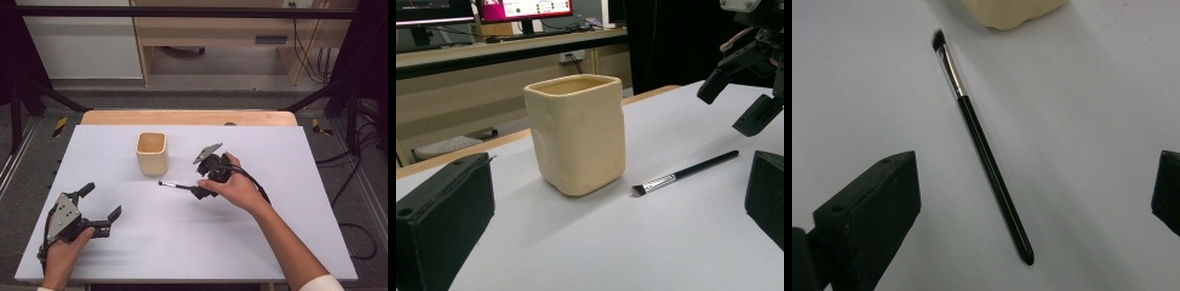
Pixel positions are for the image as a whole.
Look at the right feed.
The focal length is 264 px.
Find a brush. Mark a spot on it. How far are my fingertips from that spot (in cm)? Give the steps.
Where the fingertips would meet: at (1034, 160), depth ≈ 11.2 cm
Brush: at (981, 146), depth ≈ 15.6 cm
Ahead = object depth - fingertip depth = 15.6 - 11.2 = 4.4 cm
Right of the fingertips ≈ -2.7 cm
Down from the fingertips ≈ -0.6 cm
Distance = √(ahead² + right² + down²) = √(4.4² + (-2.7)² + (-0.6)²) = 5.2 cm
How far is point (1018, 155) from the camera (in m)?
0.157
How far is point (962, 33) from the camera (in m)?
0.184
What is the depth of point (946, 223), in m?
0.140
